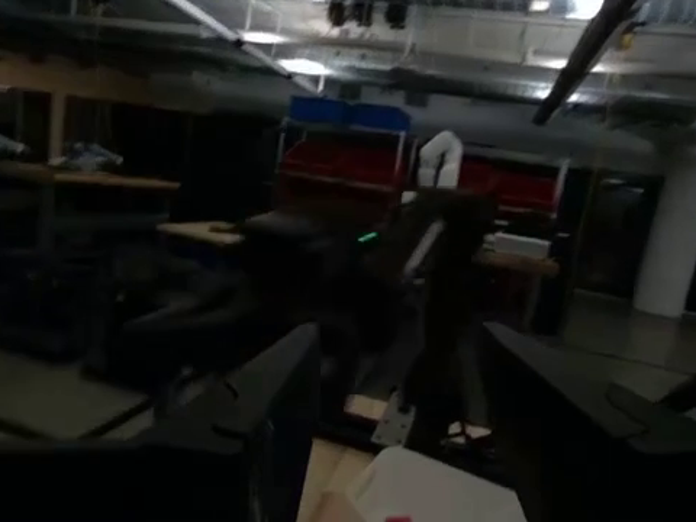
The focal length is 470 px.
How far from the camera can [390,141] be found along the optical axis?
3.633m

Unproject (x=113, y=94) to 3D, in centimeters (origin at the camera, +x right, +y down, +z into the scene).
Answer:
(-232.4, -164.8, 469.4)

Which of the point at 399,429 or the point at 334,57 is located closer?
the point at 399,429

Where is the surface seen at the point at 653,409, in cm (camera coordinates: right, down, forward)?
(4.3, 2.1, 6.4)

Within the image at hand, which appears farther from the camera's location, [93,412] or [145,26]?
[145,26]

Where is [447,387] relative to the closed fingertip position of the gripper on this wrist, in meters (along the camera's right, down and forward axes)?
(0.132, 0.165, 0.571)

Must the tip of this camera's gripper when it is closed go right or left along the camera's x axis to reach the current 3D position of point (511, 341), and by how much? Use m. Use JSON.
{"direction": "right", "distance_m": 0.020}

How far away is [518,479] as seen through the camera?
8.5 centimetres

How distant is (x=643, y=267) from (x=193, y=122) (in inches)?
183.85

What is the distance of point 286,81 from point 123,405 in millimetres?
3322

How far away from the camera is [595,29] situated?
2791 mm

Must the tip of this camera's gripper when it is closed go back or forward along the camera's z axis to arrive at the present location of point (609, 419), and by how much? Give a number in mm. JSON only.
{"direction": "back", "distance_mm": 48}

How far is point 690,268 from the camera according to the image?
4.563m

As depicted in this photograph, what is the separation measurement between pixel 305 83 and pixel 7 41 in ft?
9.840

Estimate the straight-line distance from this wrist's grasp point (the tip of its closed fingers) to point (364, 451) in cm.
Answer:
67.4

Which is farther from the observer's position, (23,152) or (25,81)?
(25,81)

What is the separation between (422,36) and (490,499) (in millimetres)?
4100

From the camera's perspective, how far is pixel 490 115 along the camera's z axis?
15.134ft

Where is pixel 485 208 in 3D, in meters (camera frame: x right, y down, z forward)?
(0.178, -0.069, 0.608)

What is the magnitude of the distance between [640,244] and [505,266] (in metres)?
3.059

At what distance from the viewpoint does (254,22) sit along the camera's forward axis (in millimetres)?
4022

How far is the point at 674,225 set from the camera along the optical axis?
14.897 feet

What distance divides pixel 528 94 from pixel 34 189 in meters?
4.151

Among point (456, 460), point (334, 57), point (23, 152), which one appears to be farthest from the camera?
point (334, 57)

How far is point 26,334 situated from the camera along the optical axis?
266.3 centimetres

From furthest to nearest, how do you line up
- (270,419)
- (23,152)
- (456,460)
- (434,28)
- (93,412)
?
(434,28) > (23,152) > (93,412) > (456,460) > (270,419)

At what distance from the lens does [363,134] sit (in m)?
3.681
